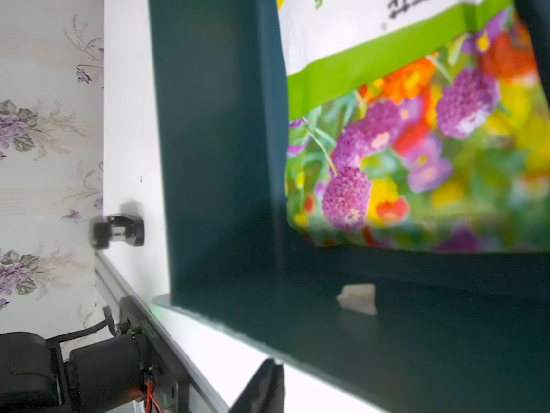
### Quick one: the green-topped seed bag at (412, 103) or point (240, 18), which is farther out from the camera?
point (240, 18)

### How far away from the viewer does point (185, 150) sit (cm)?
16.6 centimetres

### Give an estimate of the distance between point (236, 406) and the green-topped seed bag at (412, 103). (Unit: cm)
9.7 centimetres

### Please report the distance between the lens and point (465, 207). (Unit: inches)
3.5 inches

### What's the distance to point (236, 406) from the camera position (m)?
0.082 metres

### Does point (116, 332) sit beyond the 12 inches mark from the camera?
yes

